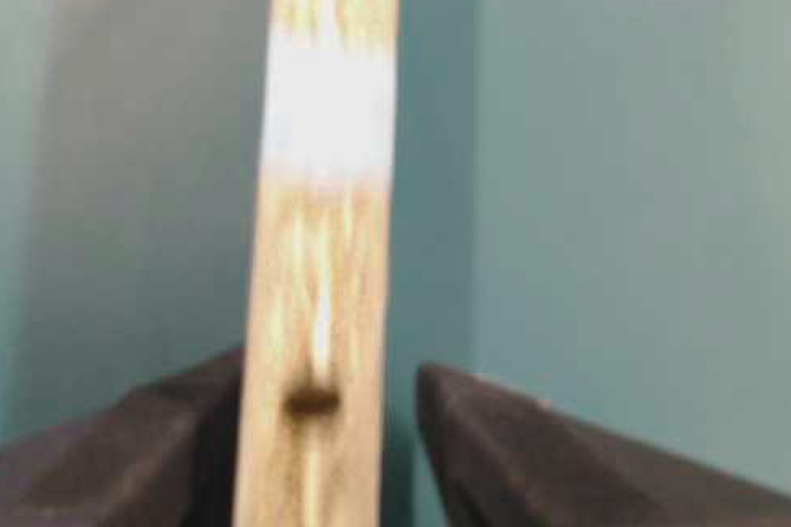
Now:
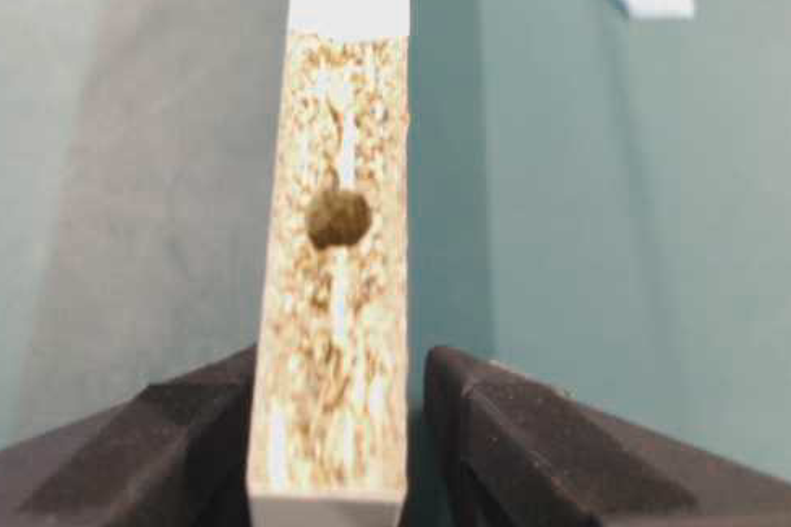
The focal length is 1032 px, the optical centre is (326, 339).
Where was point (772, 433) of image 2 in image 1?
[729, 456]
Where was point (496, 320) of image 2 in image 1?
[489, 344]
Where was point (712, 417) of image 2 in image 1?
[678, 440]
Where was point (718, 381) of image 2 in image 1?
[687, 405]
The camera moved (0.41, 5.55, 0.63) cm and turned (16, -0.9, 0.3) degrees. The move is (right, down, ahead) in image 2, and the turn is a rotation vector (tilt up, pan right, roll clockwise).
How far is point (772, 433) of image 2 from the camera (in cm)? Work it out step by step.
In image 1: (729, 456)
Lens distortion: small
Without the rotation = (729, 456) rotated by (-16, 0.9, -0.3) degrees = (781, 765)
Parallax in y = 765 − 433 = 332 px
Pixels from centre = 765 − 339 = 426 px
Depth = (focal length × move down − pixels from centre × move ahead) / parallax = (1032 × 5.55 − 426 × 0.63) / 332 = (5727.6 − 268.38) / 332 = 5459.22 / 332 = 16.4 cm
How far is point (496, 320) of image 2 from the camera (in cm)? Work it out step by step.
In image 1: (489, 344)
Lens distortion: small
Without the rotation = (489, 344) rotated by (-16, 0.9, -0.3) degrees = (514, 640)
Parallax in y = 640 − 320 = 320 px
Pixels from centre = 640 − 339 = 301 px
Depth = (focal length × move down − pixels from centre × move ahead) / parallax = (1032 × 5.55 − 301 × 0.63) / 320 = (5727.6 − 189.63) / 320 = 5537.97 / 320 = 17.3 cm
